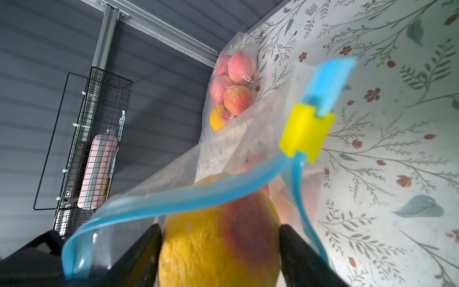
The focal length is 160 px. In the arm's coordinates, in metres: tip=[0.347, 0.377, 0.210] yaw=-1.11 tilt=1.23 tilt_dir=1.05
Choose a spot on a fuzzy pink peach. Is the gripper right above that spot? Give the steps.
Fuzzy pink peach: at (241, 64)
Going straight down, the gripper lands at: (223, 232)
Offset right in the picture ≈ -0.114 m, after correcting for the viewing angle (in raw pixels, the point is right of the landing spot)
Offset up in the picture ≈ 0.318 m
Picture right, in the arm's axes = (cos(yaw), sin(yaw)) = (cos(-1.11), sin(-1.11)) = (0.445, -0.896)
Picture up, in the arm's axes = (-sin(yaw), cos(yaw)) = (0.896, 0.445)
Move = offset right × picture right + offset up × picture up = -0.114 × (0.445, -0.896) + 0.318 × (0.896, 0.445) = (0.234, 0.244) m
Target = tip + move = (0.347, 0.377) + (0.234, 0.244) = (0.581, 0.621) m
Length of the move = √(0.234² + 0.244²) = 0.338 m
Lined up (within 0.02 m)? 0.338 ≥ 0.02, so no
